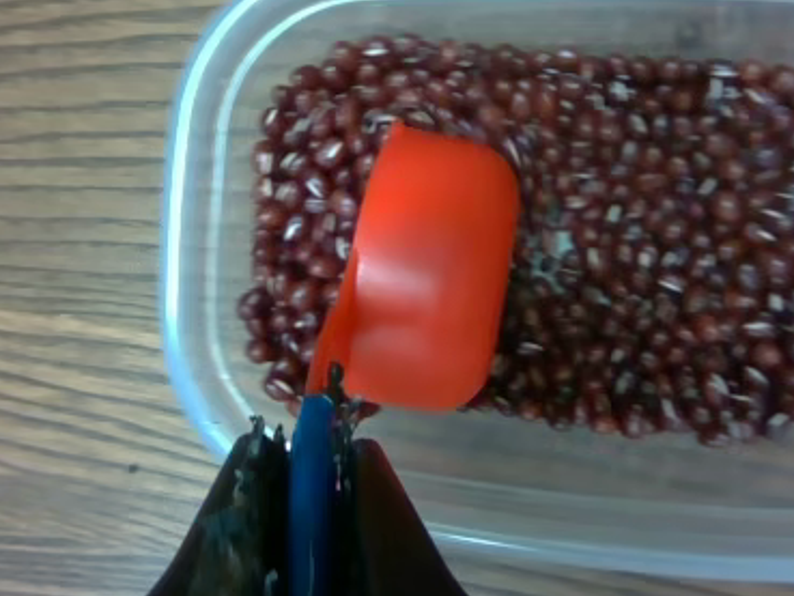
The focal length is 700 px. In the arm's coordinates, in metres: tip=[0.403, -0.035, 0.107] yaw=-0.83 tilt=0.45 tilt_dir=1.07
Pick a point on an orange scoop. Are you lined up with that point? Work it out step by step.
Orange scoop: at (409, 332)
Going straight down, the gripper lands at: (366, 388)
Error right in the image ≈ 0.009 m
Error up in the image ≈ 0.011 m
Image right, in the arm's axes = (cos(yaw), sin(yaw)) = (cos(-0.83), sin(-0.83)) = (0.675, -0.738)
Image up, in the arm's axes = (-sin(yaw), cos(yaw)) = (0.738, 0.675)
Move = error right × image right + error up × image up = 0.009 × (0.675, -0.738) + 0.011 × (0.738, 0.675) = (0.014, 0.001) m
Target = tip + move = (0.403, -0.035) + (0.014, 0.001) = (0.417, -0.034) m
Distance to move = √(0.014² + 0.001²) = 0.014 m
Lined up (within 0.02 m)? 0.014 < 0.02, so yes
